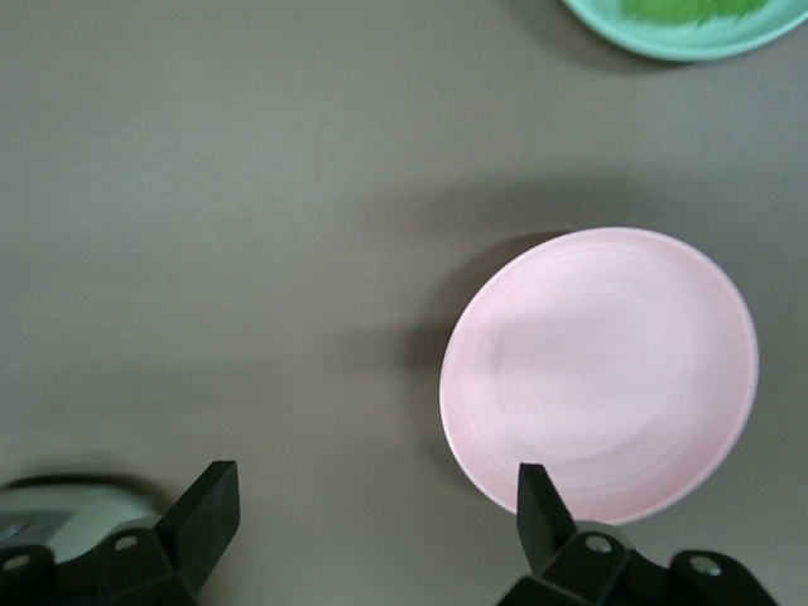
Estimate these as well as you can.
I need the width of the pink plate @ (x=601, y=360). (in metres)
0.197 metres.
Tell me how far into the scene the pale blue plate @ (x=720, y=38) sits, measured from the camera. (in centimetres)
27.2 centimetres.
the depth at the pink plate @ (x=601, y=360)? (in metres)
0.325 metres.
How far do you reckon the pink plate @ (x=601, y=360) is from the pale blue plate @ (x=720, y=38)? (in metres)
0.199 metres.
